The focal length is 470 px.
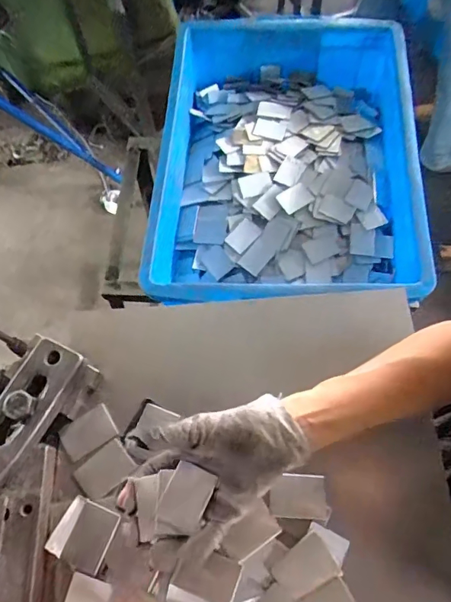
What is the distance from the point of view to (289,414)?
383 millimetres

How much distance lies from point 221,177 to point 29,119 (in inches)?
28.39

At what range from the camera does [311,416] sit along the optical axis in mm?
382

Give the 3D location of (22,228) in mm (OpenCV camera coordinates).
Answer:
(-670, -240, 1560)

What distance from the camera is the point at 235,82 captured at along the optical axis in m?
0.842

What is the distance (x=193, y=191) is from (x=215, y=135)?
12.1 cm

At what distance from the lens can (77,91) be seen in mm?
1508

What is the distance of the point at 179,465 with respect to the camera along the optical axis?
389 millimetres

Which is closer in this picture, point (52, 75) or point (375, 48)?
point (375, 48)

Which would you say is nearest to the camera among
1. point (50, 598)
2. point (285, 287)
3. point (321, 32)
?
point (50, 598)

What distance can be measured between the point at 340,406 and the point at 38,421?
0.863 ft

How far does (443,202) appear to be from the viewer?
153.3 centimetres

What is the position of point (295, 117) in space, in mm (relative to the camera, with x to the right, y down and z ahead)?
(112, -294, 759)

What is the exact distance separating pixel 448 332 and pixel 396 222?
0.298 metres

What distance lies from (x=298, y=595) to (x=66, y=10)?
4.409 feet

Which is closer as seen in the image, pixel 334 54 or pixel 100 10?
pixel 334 54

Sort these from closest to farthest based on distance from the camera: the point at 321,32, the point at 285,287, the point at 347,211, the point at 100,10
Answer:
the point at 285,287, the point at 347,211, the point at 321,32, the point at 100,10

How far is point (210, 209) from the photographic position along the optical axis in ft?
2.343

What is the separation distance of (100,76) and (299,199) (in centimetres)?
97.9

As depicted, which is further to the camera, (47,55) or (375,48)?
(47,55)

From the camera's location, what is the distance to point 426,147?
136.4 cm

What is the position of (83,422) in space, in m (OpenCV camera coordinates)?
(-0.136, 0.116, 0.451)

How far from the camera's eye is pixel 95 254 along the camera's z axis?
142.4cm
